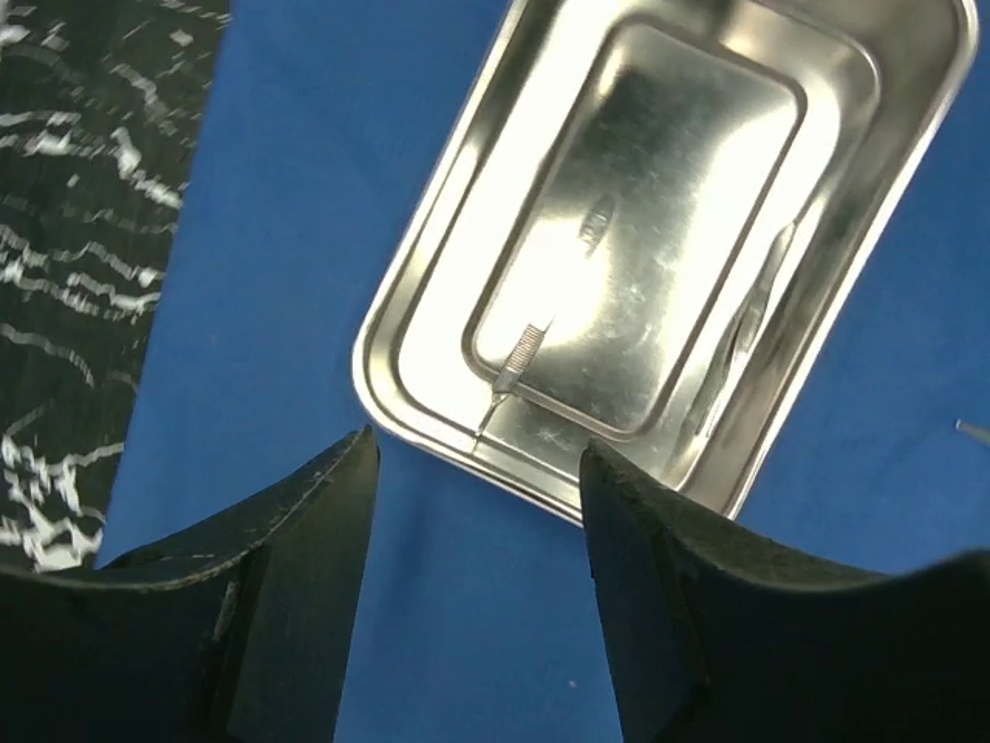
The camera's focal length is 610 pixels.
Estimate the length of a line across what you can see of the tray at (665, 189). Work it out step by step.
Actual size: about 15.2 cm
Edge pixels: (465, 111), (844, 297)
Size in pixels = sqrt((844 - 465)^2 + (297 - 111)^2) = 422 px
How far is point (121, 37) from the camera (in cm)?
28.6
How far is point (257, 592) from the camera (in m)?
0.075
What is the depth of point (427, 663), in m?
0.277
